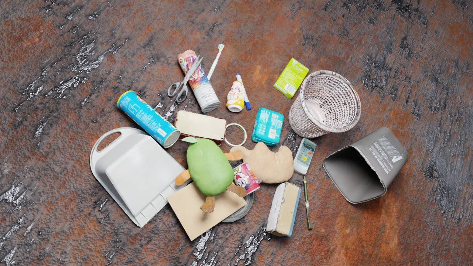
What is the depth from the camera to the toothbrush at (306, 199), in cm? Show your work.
Edge pixels: (304, 175), (310, 230)
True size across the line of sight ≈ 19.1 cm
Size in the image = √((310 − 304)² + (230 − 175)²) = 55 px
Focal length ≈ 340 px
Distance = focal length × true size / size in the image = 340 × 19.1 / 55 = 118.1 cm
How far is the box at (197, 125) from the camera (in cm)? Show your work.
Edge pixels: (174, 123), (225, 131)
True size across the line of sight ≈ 16.8 cm
Size in the image = √((225 − 174)² + (131 − 123)²) = 52 px
Distance = focal length × true size / size in the image = 340 × 16.8 / 52 = 109.8 cm
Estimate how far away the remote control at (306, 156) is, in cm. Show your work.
Edge pixels: (309, 140), (297, 173)
True size across the line of sight ≈ 12.9 cm
Size in the image = √((309 − 297)² + (173 − 140)²) = 35 px
Distance = focal length × true size / size in the image = 340 × 12.9 / 35 = 125.3 cm
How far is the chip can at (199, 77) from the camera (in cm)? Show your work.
Edge pixels: (184, 51), (212, 110)
True size across the line of sight ≈ 22.6 cm
Size in the image = √((212 − 184)² + (110 − 51)²) = 65 px
Distance = focal length × true size / size in the image = 340 × 22.6 / 65 = 118.2 cm
